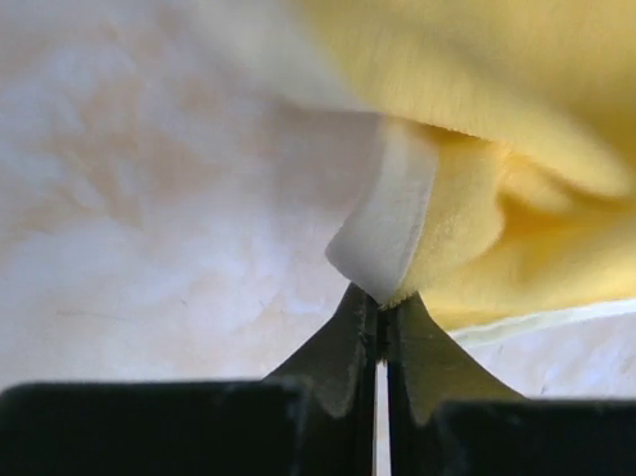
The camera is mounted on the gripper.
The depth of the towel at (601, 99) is 19 cm.
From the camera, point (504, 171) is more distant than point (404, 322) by 6 cm.
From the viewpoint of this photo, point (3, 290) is 17 cm away.
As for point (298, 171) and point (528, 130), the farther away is point (298, 171).
